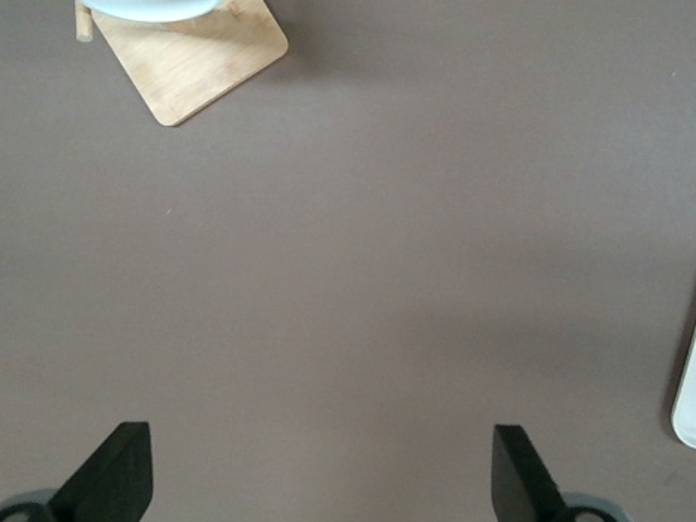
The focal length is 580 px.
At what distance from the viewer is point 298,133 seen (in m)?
0.606

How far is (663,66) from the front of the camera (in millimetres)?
571

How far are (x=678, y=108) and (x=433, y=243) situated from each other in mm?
285

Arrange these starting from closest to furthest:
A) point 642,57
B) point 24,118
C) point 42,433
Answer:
point 642,57
point 24,118
point 42,433

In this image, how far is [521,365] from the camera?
2.071 feet

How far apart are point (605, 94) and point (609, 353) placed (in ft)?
0.899

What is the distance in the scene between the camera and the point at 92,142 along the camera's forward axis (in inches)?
24.43

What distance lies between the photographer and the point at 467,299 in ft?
2.045

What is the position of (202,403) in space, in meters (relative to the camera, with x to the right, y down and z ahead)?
(-0.163, 0.159, 0.661)

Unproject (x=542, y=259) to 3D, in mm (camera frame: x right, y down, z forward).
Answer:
(206, -2, 611)

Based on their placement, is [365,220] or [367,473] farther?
[367,473]

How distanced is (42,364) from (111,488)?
0.614 m

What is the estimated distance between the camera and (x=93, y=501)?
0.399 feet

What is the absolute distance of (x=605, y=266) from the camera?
0.608 metres

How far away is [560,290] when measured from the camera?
0.615m

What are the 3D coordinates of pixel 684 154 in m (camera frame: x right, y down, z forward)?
(0.347, -0.110, 0.584)

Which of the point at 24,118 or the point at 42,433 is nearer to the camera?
the point at 24,118

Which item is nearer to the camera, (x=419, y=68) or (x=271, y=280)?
(x=419, y=68)

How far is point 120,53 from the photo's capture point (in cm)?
59.5

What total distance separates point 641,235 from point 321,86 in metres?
0.370

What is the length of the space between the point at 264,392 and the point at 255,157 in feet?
0.851

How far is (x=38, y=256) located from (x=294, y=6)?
0.390 meters

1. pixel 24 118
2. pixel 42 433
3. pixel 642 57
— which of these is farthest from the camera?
pixel 42 433
